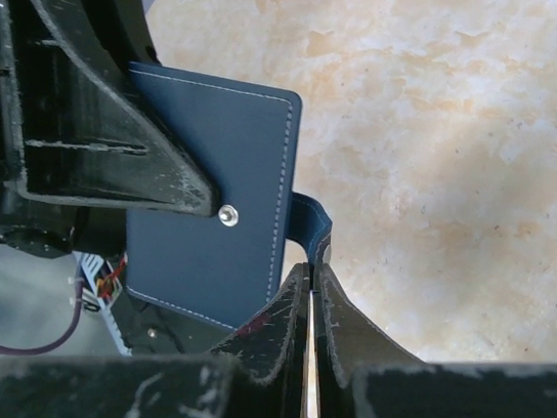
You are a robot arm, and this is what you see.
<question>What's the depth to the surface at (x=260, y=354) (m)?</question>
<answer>0.076 m</answer>
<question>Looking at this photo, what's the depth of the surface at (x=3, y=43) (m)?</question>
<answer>0.177 m</answer>
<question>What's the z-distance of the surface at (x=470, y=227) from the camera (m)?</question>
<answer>0.294 m</answer>
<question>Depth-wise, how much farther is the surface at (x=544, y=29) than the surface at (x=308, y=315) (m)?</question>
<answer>0.192 m</answer>
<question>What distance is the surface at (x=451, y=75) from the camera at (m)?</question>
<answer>0.331 m</answer>
